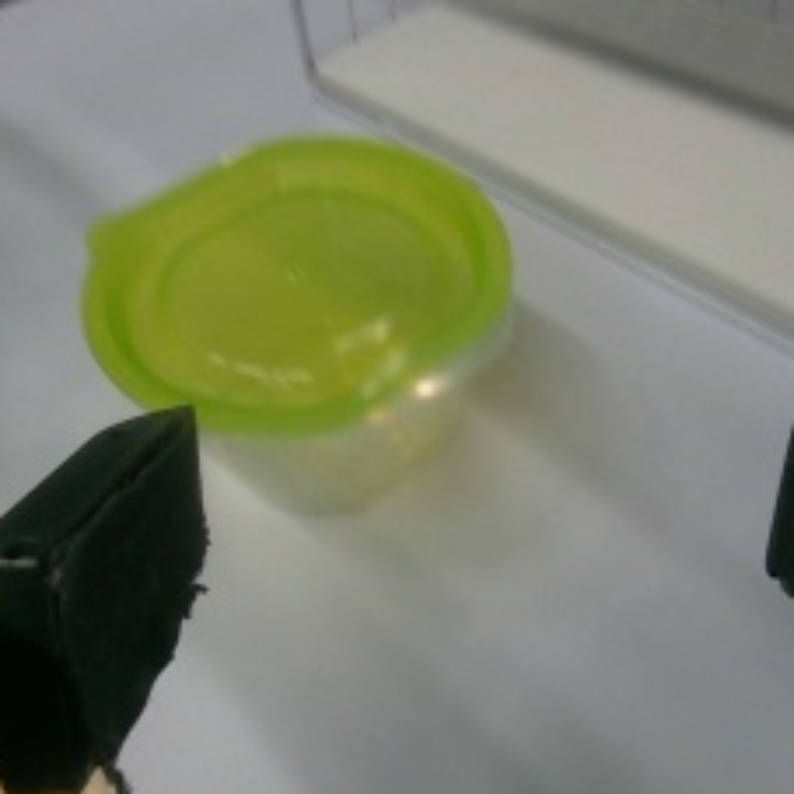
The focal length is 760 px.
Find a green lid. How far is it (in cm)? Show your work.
Position in the image: (295, 288)
Endpoints: (112, 379), (481, 194)
Size in pixels = √((481 - 112)² + (379 - 194)²) = 413 px
Real size ≈ 10.2 cm
Depth = focal length × real size / size in pixels = 760 × 10.2 / 413 = 18.8 cm
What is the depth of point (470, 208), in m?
0.20
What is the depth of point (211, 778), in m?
0.18
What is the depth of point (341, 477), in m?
0.22
